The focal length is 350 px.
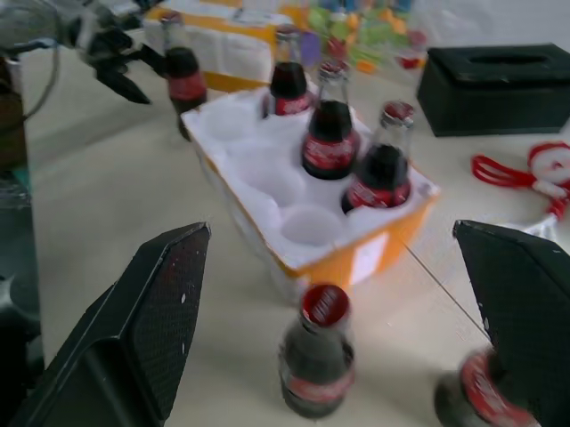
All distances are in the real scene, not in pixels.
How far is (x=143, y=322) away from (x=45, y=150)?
0.57 meters

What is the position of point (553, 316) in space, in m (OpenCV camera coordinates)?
(0.050, 0.019, 0.064)

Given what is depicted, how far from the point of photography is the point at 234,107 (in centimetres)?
43.0

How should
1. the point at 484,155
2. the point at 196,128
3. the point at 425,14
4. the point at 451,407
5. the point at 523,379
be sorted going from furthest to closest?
the point at 425,14
the point at 484,155
the point at 196,128
the point at 451,407
the point at 523,379

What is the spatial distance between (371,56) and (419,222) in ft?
1.43

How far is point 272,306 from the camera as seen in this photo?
1.176 feet

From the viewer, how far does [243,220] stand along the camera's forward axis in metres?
0.36

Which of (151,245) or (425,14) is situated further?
(425,14)

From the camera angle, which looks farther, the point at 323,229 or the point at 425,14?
the point at 425,14

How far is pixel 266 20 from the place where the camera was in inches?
22.65

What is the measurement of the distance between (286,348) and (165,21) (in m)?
0.40

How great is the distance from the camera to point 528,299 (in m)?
0.07

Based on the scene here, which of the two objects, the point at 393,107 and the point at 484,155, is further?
the point at 484,155

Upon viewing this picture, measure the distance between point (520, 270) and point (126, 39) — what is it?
1.758ft

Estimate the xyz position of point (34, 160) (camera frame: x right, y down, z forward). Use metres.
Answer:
(-0.358, -0.075, 0.500)

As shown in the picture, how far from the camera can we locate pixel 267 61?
0.56m

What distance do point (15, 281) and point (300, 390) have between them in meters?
0.45

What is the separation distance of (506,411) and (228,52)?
0.56 metres

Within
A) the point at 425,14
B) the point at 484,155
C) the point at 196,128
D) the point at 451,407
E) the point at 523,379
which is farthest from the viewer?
the point at 425,14

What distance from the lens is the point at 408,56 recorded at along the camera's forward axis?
2.135 ft

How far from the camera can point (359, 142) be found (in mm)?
381

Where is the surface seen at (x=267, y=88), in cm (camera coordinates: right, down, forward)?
(-1.9, -15.9, 45.1)

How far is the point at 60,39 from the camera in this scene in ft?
1.50
